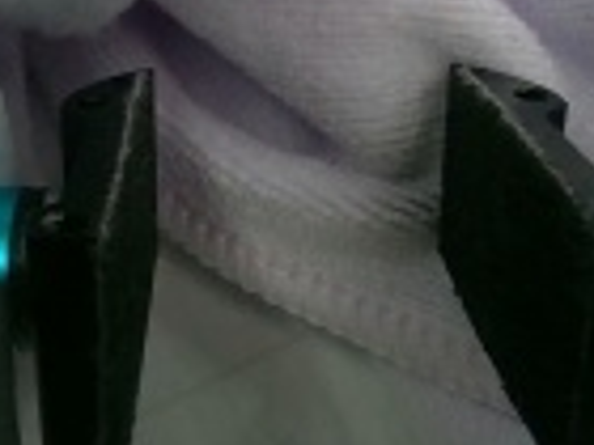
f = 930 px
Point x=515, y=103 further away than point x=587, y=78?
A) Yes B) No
B

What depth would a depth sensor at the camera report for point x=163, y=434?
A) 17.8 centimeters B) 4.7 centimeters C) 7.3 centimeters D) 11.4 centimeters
D

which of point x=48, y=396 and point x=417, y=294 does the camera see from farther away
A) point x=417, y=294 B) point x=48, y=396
A

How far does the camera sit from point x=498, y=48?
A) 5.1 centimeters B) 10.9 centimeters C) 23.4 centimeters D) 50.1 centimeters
B

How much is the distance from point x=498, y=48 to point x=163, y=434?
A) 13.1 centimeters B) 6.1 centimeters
B

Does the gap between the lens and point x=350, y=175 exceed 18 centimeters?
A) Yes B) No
B

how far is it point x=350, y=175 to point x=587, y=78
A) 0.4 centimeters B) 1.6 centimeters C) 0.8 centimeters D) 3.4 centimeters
D

